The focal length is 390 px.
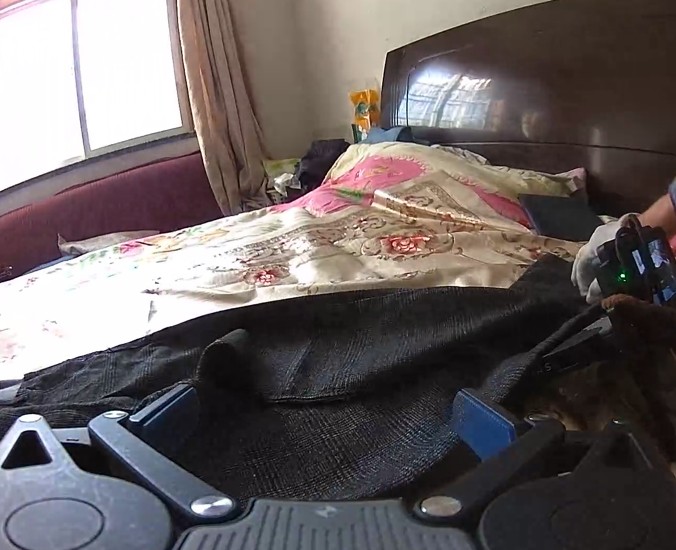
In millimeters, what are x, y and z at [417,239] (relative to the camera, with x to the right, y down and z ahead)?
(143, -65, 695)

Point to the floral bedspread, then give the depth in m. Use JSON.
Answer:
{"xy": [229, 260], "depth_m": 0.774}

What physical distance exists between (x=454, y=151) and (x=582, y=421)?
1.05 m

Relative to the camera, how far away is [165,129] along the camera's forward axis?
2.17 m

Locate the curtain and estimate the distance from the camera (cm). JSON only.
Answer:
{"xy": [218, 93], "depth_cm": 202.9}

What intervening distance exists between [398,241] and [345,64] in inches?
60.93

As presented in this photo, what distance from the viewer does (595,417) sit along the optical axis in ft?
0.77

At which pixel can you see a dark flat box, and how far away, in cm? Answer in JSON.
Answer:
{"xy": [558, 216], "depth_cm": 66.4}

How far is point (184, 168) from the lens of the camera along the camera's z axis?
204.9cm

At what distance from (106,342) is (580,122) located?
107.7 centimetres

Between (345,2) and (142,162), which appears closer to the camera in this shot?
(345,2)

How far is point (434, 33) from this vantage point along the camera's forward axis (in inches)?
49.20

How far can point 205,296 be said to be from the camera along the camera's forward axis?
1.971 feet

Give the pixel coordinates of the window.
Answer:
[82, 66]

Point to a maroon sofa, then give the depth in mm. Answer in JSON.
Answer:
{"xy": [87, 213], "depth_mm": 1826}

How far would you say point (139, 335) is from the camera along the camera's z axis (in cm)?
47.5

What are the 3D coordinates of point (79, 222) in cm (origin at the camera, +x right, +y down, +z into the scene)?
(-141.5, -31.1, 180.7)

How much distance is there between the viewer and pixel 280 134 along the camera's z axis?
2.31 metres

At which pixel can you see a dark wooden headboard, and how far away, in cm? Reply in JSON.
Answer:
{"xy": [585, 93], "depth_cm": 74.1}

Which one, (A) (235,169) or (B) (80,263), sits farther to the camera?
(A) (235,169)

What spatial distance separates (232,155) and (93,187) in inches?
32.68

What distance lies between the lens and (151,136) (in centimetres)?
208.7

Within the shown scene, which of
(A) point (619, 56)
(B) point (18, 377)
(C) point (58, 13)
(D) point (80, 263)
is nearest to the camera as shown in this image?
(B) point (18, 377)
